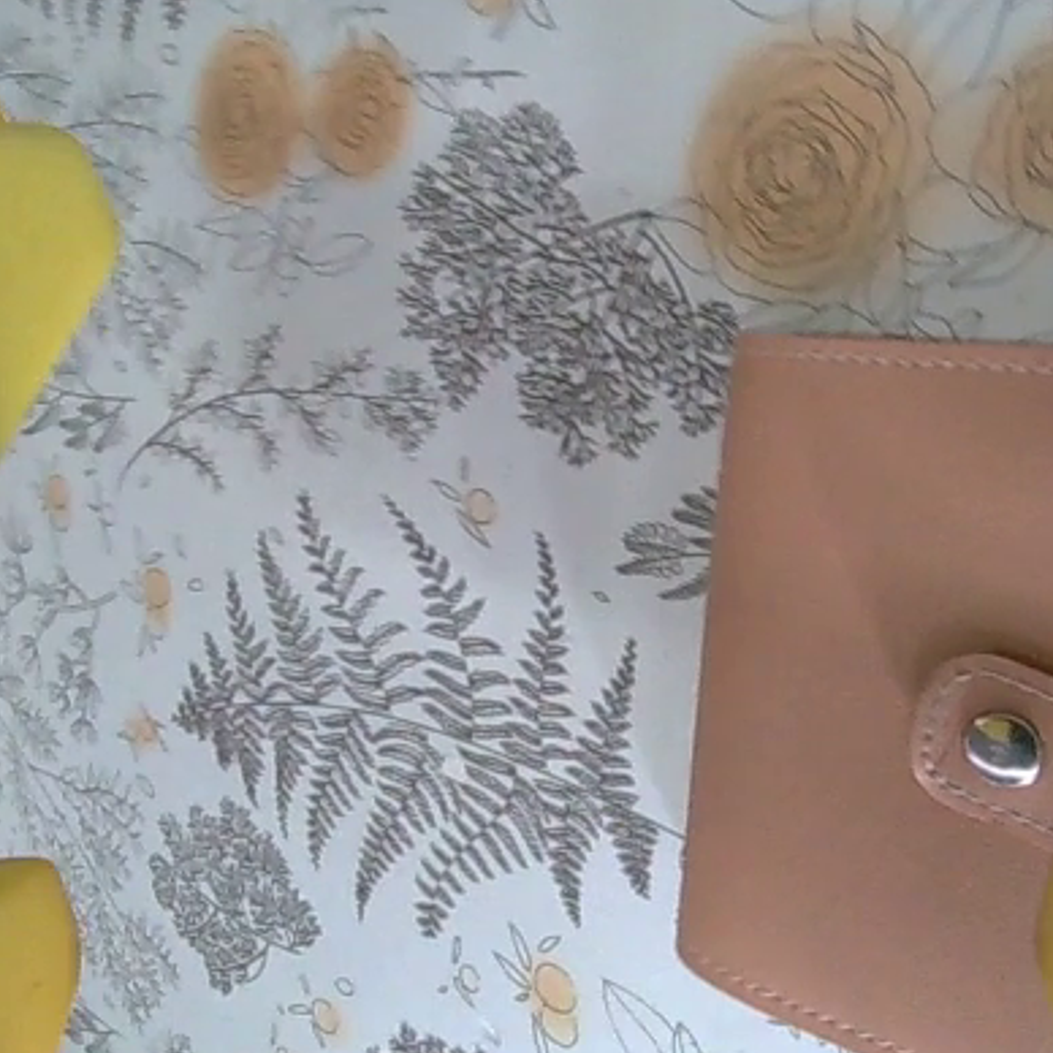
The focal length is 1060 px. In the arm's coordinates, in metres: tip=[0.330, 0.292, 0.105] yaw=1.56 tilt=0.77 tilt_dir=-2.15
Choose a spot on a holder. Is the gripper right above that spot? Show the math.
Holder: at (972, 668)
Spot straight below the gripper: (883, 725)
Gap right in the image: about 0.013 m
Gap up in the image: about 0.010 m
Image right, in the arm's axes = (cos(yaw), sin(yaw)) = (cos(1.56), sin(1.56)) = (0.011, 1.000)
Image up, in the arm's axes = (-sin(yaw), cos(yaw)) = (-1.000, 0.011)
Move = gap right * image right + gap up * image up = 0.013 * (0.011, 1.000) + 0.010 * (-1.000, 0.011) = (-0.010, 0.013) m
New position = tip + move = (0.330, 0.292) + (-0.010, 0.013) = (0.320, 0.305) m
Distance to move = sqrt((-0.010)^2 + 0.013^2) = 0.016 m
Lined up (within 0.02 m)? 0.016 < 0.02, so yes
